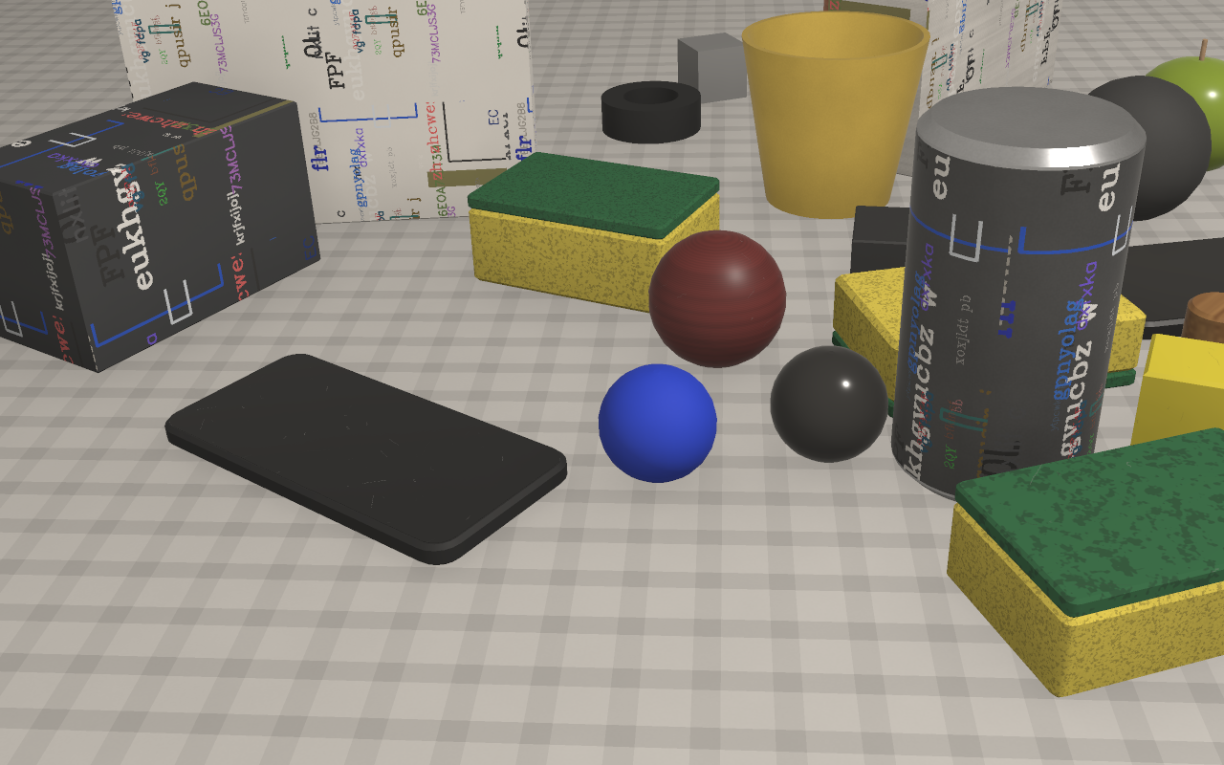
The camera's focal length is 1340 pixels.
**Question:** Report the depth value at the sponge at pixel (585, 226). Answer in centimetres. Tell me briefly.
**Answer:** Maybe 55.9 centimetres.

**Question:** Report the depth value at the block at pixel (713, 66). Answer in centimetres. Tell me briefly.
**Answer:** Maybe 80.5 centimetres.

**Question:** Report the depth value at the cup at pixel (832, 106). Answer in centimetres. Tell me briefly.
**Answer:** Maybe 61.2 centimetres.

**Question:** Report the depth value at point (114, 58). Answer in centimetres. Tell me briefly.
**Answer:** Maybe 94.9 centimetres.

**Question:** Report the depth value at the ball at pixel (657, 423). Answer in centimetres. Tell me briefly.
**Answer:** Maybe 42.9 centimetres.

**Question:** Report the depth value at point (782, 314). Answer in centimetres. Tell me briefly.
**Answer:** Maybe 50.7 centimetres.

